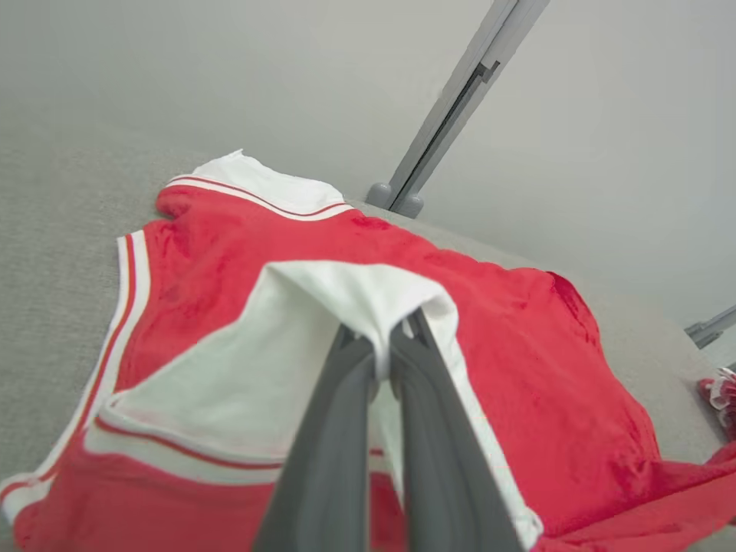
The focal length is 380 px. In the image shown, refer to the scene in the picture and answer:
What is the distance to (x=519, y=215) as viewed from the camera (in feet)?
2.50

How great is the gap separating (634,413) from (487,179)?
1.622ft

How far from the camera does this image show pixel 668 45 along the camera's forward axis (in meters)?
0.52

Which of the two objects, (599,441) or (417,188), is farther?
(417,188)

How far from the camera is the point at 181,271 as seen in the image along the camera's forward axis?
237 mm

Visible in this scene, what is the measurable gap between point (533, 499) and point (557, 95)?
60.4cm

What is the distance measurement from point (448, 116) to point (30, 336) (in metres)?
0.61

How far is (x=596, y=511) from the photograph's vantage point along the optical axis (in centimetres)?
23.1

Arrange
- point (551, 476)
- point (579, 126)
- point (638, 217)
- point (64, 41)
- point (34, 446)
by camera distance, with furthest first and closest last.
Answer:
point (638, 217)
point (579, 126)
point (64, 41)
point (551, 476)
point (34, 446)

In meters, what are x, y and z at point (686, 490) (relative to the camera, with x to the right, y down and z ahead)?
(0.212, 0.144, 0.228)

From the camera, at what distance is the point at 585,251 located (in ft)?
2.76

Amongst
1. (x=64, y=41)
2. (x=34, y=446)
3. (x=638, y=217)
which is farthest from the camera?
(x=638, y=217)

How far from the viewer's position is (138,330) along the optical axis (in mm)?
204

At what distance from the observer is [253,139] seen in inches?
24.70

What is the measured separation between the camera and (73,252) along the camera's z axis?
0.22 metres

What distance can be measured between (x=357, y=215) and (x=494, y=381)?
18.1 cm

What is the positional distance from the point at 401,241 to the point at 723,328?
133.5 cm

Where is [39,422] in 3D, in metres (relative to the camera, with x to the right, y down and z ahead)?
(-0.141, 0.063, 0.164)

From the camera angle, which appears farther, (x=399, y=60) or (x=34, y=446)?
(x=399, y=60)

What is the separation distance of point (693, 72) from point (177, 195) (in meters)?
0.78

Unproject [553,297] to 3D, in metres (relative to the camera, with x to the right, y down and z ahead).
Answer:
(0.207, 0.023, 0.400)

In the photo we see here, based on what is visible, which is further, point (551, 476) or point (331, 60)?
point (331, 60)

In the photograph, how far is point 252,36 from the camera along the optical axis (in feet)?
1.70
